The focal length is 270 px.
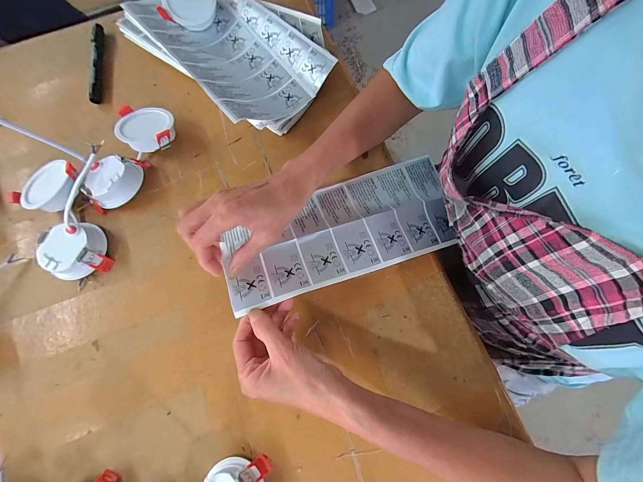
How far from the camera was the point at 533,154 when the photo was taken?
20.9 centimetres

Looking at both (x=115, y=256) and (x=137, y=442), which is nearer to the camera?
(x=137, y=442)

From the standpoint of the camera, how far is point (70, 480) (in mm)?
290

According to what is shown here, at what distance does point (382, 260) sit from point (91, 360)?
14.13 inches

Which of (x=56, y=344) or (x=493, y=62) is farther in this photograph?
(x=56, y=344)

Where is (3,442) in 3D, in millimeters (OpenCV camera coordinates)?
(-353, 224, 301)

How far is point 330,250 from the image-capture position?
1.017 feet

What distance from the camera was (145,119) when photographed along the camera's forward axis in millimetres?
368

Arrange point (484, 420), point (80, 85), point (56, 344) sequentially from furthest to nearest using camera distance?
point (80, 85) > point (56, 344) > point (484, 420)

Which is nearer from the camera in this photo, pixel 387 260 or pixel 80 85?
pixel 387 260

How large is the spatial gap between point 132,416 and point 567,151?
1.562 feet

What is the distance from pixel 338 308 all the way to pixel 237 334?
0.119 metres

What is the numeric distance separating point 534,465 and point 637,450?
0.070 meters

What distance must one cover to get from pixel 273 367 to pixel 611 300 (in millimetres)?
243

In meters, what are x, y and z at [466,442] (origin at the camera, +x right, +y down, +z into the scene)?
(0.126, 0.175, 0.234)

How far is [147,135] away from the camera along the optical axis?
1.164 feet

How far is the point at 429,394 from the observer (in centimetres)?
30.1

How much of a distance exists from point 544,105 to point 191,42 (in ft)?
1.443

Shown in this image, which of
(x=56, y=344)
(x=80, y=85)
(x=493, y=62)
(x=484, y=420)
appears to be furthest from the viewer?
(x=80, y=85)

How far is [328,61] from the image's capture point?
35.3 centimetres

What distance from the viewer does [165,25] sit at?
1.268 ft

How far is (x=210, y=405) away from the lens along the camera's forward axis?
304 mm

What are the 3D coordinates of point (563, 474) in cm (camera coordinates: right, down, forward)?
(19.6, 19.0, 22.0)
